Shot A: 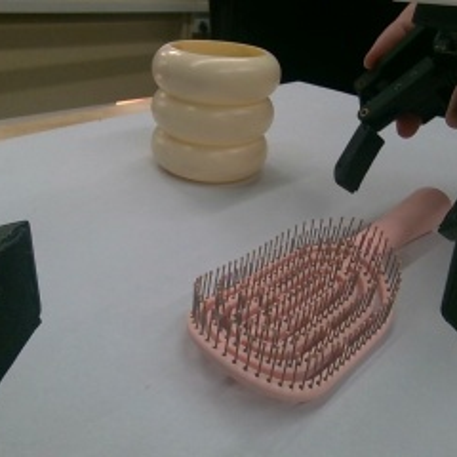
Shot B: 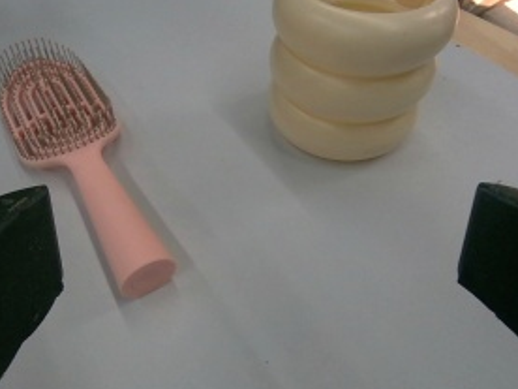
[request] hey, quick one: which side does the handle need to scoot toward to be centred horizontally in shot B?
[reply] Right.
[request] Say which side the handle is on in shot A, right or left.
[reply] Right.
